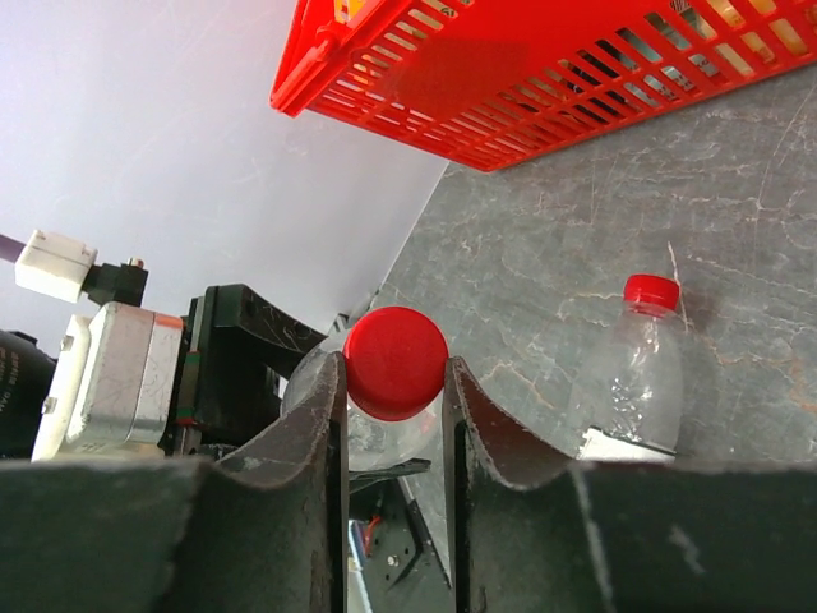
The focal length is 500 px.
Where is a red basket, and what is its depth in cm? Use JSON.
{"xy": [487, 83], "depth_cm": 36.9}
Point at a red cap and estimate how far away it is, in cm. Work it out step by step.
Location: (396, 350)
Edge pixels: (395, 307), (395, 420)
Apparent span = 420 - 307 = 113 px
Real span ≈ 3.1 cm
Distance = focal length × real span / apparent span = 500 × 3.1 / 113 = 13.7 cm
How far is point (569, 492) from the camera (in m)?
0.041
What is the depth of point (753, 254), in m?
0.299
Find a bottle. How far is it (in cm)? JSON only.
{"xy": [628, 388], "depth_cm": 29.0}
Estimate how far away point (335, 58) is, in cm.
34.5
